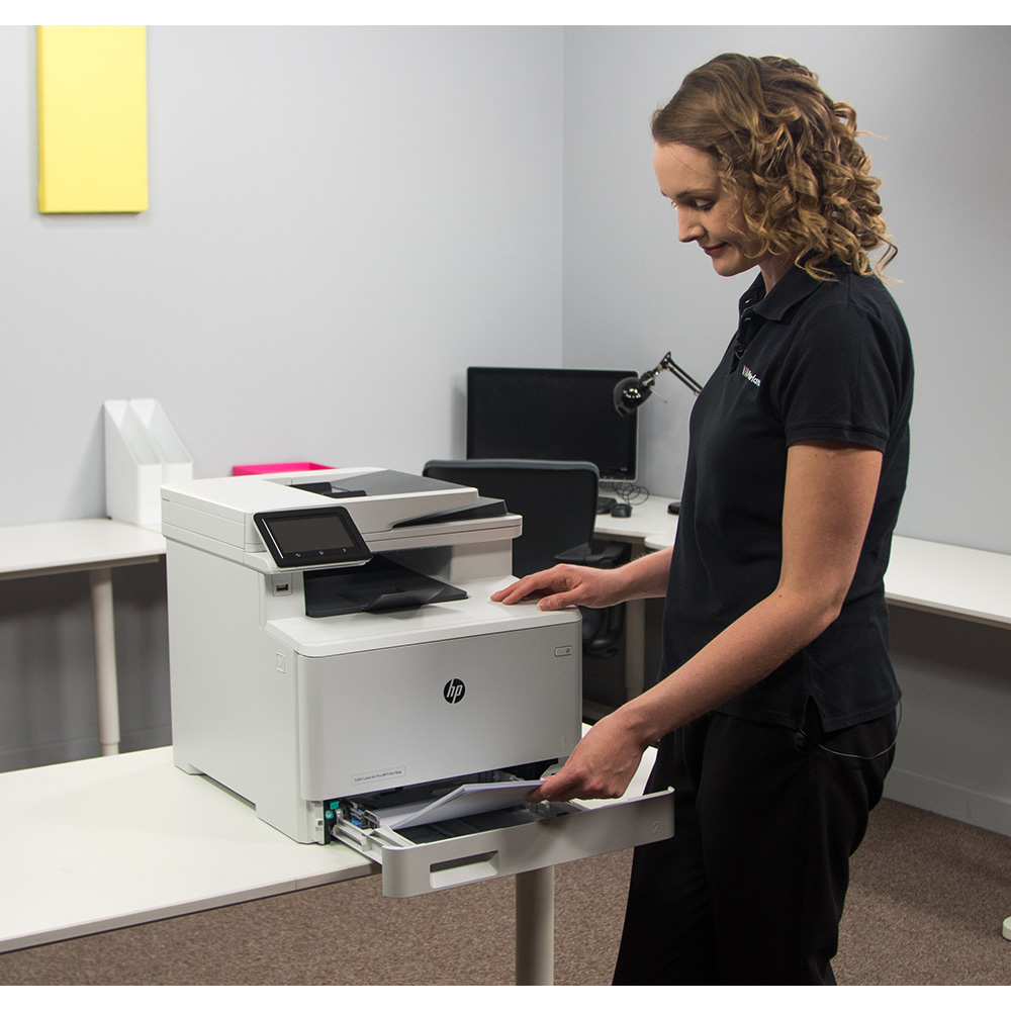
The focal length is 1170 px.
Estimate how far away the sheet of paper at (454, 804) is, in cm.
134.2
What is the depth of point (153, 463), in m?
3.490
